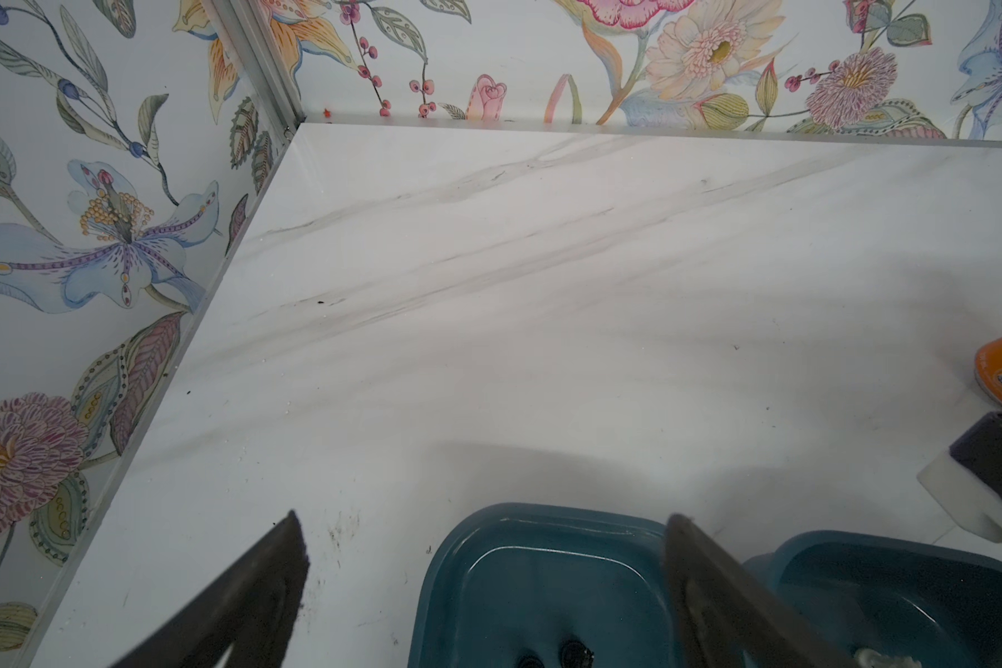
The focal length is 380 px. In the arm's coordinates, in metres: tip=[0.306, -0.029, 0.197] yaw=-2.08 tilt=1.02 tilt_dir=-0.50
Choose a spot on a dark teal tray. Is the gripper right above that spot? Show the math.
Dark teal tray: pixel (536, 574)
Where the gripper would land: (486, 560)
Gap right in the picture ≈ 0.033 m
Gap up in the picture ≈ -0.008 m
Picture right, in the arm's axes = (cos(yaw), sin(yaw)) = (cos(-2.08), sin(-2.08)) = (-0.487, -0.873)
Picture up, in the arm's axes = (-sin(yaw), cos(yaw)) = (0.873, -0.487)
Move = gap right * picture right + gap up * picture up = 0.033 * (-0.487, -0.873) + (-0.008) * (0.873, -0.487) = (-0.023, -0.025) m
Goal = tip + move = (0.306, -0.029) + (-0.023, -0.025) = (0.283, -0.054) m
Length of the move = sqrt((-0.023)^2 + (-0.025)^2) = 0.034 m
Lined up (within 0.02 m)? 0.034 >= 0.02, so no
